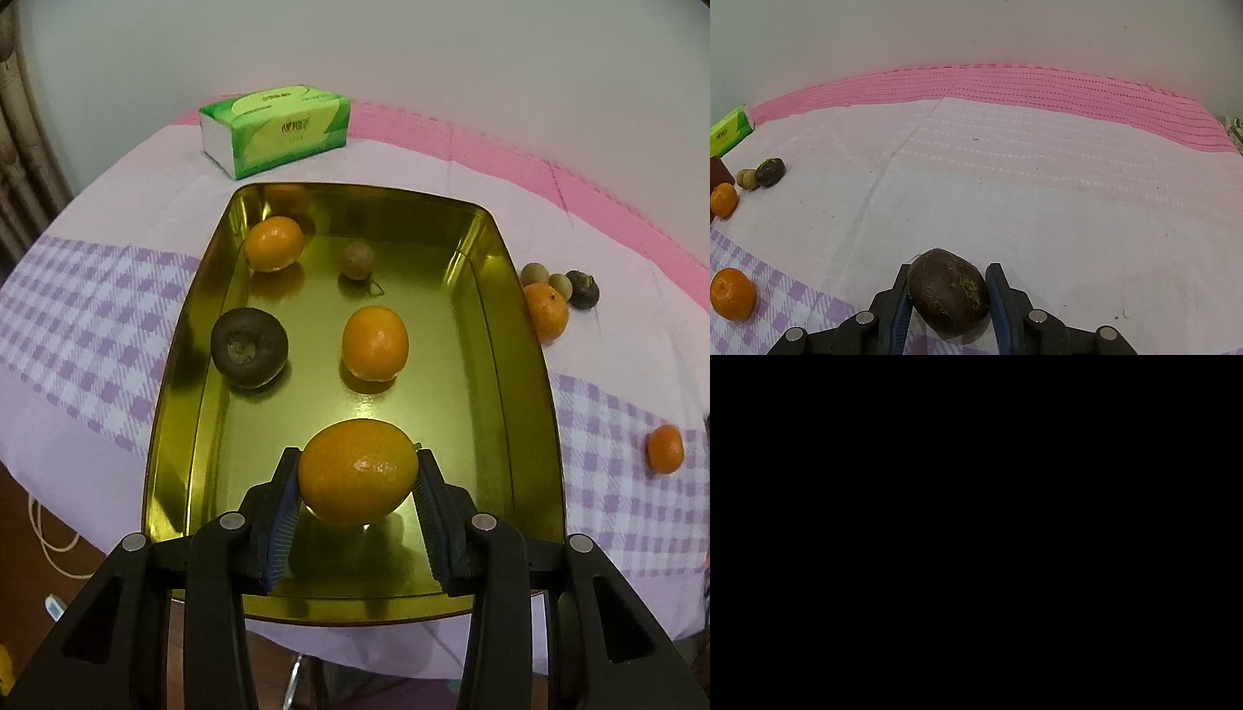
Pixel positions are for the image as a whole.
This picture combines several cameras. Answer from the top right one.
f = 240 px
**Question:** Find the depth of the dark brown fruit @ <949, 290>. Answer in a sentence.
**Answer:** I'd estimate 9.2 cm.

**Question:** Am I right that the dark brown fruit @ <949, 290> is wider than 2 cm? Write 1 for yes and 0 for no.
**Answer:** 1

